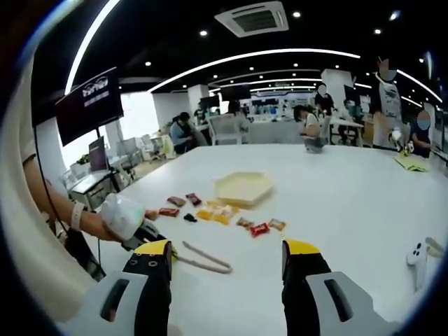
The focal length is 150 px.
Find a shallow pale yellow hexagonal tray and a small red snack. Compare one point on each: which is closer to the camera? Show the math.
Shallow pale yellow hexagonal tray: at (241, 189), depth ≈ 53.8 cm
Small red snack: at (262, 229), depth ≈ 33.4 cm
Comparison: 33.4 < 53.8
Closer: small red snack
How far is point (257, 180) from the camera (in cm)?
57.4
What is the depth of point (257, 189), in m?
0.519
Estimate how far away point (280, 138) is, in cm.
119.0
